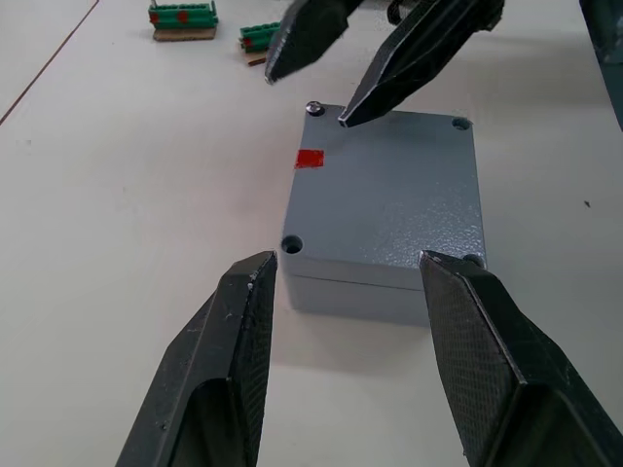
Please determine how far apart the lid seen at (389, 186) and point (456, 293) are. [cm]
7.3 centimetres
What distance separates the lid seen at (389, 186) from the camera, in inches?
5.6 inches
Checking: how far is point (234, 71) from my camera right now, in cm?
26.5 centimetres
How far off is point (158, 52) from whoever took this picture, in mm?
275 millimetres
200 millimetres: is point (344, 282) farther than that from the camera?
no
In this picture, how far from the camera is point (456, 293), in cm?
7.6 centimetres
